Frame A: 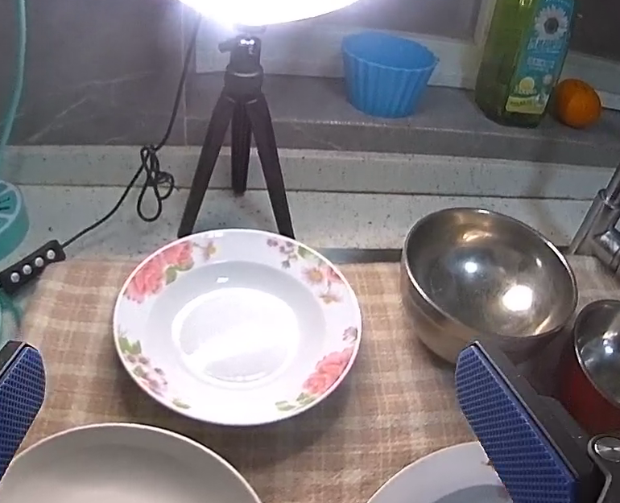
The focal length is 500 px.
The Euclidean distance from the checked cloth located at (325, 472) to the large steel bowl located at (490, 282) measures 20.6 centimeters.
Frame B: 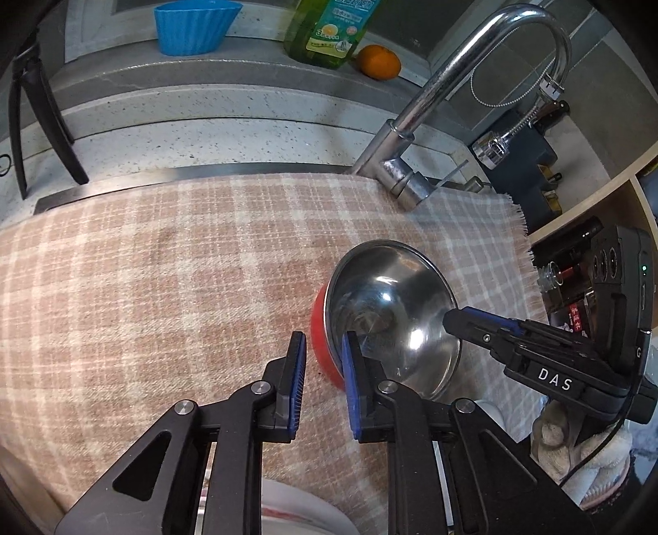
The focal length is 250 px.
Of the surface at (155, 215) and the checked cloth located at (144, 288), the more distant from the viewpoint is the surface at (155, 215).
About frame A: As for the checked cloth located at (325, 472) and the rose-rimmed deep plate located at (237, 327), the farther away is the rose-rimmed deep plate.
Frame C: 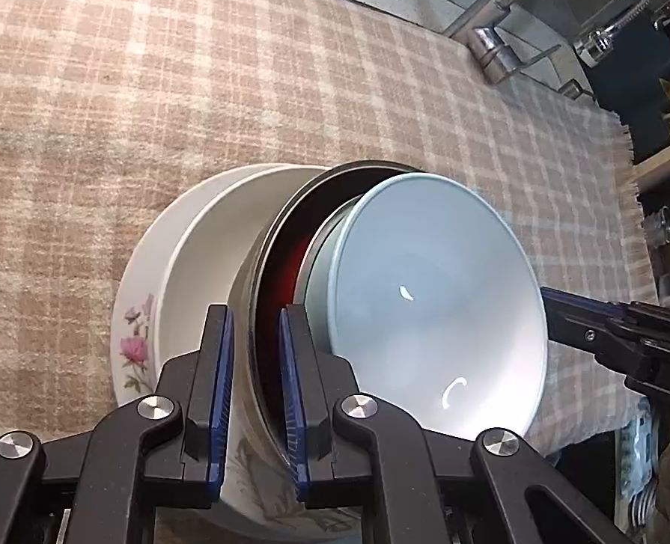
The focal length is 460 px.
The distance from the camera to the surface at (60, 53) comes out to 21.3 centimeters.
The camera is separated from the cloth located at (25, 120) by 19.4 centimeters.
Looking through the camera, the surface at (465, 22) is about 43.3 centimeters away.
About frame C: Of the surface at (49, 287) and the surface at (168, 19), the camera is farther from the surface at (168, 19).
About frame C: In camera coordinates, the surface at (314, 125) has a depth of 30.0 centimeters.
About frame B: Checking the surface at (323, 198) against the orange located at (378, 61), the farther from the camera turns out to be the orange located at (378, 61).
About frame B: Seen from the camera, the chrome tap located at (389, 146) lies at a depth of 22.9 centimeters.
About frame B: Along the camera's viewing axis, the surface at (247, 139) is 26.8 centimeters out.
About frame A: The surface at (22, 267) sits 38.2 centimeters from the camera.
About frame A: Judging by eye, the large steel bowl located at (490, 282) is 39.7 centimeters from the camera.
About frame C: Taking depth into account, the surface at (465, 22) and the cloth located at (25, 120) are 43.6 centimeters apart.
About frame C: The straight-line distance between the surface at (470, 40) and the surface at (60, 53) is 40.6 centimeters.
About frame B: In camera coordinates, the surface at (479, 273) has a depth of 30.0 centimeters.
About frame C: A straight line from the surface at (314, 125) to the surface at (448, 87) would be 18.2 centimeters long.
